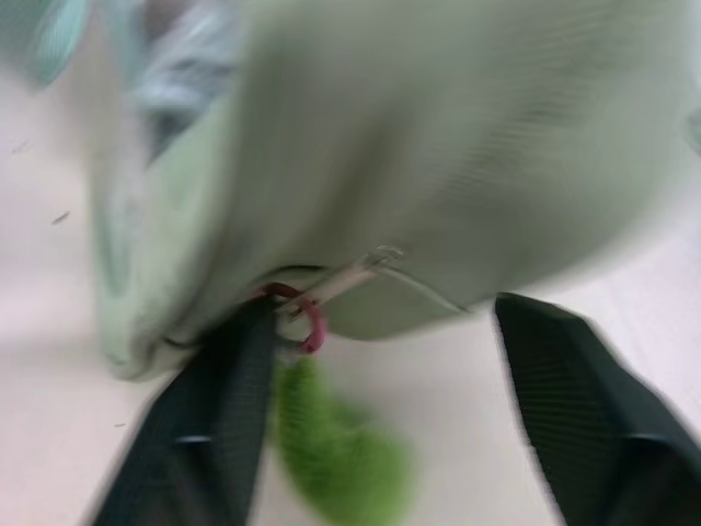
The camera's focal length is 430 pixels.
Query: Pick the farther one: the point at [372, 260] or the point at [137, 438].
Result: the point at [372, 260]
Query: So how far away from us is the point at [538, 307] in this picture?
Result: 8.1 centimeters
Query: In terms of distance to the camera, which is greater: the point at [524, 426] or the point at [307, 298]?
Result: the point at [307, 298]
